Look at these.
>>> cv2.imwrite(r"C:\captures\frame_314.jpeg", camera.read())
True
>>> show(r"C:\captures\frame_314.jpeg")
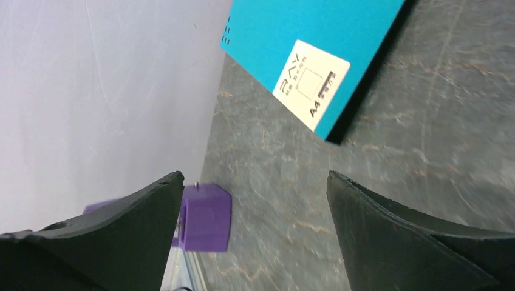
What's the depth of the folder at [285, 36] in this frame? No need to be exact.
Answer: 10 inches from the camera.
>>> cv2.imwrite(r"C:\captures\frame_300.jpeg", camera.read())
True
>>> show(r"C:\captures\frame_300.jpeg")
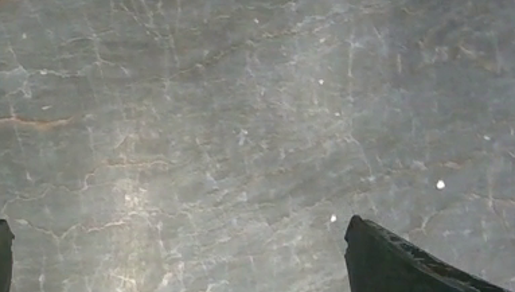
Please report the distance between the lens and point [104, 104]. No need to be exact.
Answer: Approximately 13 inches.
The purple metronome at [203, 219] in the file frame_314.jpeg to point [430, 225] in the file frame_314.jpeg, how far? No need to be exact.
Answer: I'd say 14 inches.
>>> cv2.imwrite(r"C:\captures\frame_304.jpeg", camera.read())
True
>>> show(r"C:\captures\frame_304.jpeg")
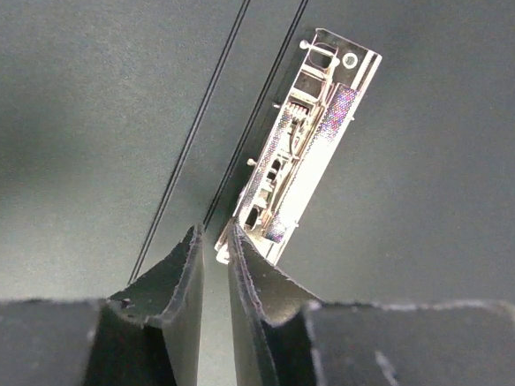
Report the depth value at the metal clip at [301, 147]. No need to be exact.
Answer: 6 inches or so.
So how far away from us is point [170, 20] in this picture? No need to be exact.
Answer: Point [170, 20] sits about 6 inches away.
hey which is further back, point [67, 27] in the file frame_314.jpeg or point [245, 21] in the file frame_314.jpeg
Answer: Point [67, 27] in the file frame_314.jpeg is the more distant one.
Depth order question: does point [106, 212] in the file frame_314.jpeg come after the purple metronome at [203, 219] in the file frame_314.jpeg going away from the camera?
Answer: no
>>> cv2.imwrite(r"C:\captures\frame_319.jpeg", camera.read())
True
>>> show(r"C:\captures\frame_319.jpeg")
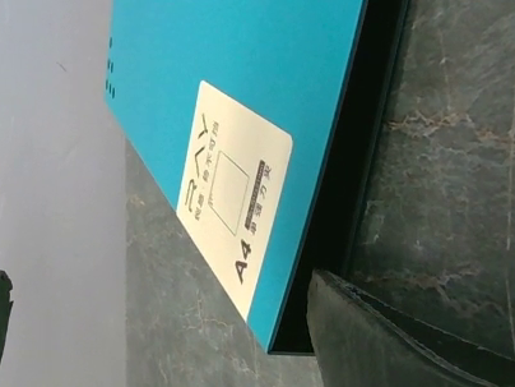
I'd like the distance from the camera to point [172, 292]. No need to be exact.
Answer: 13 inches, roughly.
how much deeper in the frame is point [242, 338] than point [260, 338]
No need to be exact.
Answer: My estimate is 3 inches.
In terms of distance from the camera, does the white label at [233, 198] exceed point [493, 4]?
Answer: yes
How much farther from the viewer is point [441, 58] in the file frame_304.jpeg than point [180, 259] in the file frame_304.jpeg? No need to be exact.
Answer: It's 2 inches farther away.
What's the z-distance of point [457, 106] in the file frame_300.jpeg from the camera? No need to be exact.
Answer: It's roughly 18 inches from the lens.
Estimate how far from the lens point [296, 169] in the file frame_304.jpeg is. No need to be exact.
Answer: Maybe 6 inches.
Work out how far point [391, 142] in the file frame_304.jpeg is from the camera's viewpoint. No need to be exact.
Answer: Estimated at 6 inches.
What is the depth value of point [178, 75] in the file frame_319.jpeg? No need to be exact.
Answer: That's 9 inches.
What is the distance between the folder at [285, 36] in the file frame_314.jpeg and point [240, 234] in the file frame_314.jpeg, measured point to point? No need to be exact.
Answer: ~10 inches
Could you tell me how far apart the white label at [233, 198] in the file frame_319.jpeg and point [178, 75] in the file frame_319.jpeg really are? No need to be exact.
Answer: 3 inches
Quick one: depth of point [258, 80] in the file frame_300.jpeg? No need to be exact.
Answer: The camera is 15 inches from point [258, 80] in the file frame_300.jpeg.
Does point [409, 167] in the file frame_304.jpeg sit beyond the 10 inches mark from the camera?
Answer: no
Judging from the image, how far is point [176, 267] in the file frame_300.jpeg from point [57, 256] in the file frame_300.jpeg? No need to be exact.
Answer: Estimated: 3 inches.
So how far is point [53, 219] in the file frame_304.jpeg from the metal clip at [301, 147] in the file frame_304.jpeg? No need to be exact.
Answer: Estimated: 4 inches.
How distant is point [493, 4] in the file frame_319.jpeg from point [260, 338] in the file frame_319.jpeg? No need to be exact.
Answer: About 4 inches apart.
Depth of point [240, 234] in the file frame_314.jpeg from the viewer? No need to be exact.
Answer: Point [240, 234] in the file frame_314.jpeg sits about 15 inches away.
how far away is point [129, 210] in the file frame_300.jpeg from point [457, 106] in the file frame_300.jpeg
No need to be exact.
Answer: My estimate is 10 inches.
